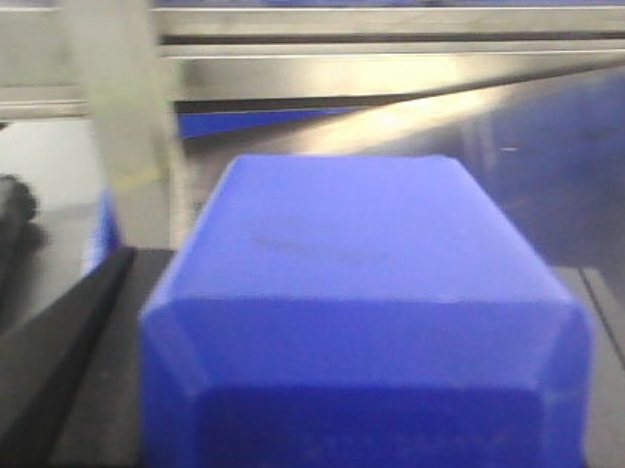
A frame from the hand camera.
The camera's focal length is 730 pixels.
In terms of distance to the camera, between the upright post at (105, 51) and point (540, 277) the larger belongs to the upright post at (105, 51).
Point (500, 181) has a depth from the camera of 525mm.
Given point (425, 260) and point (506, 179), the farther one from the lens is point (506, 179).
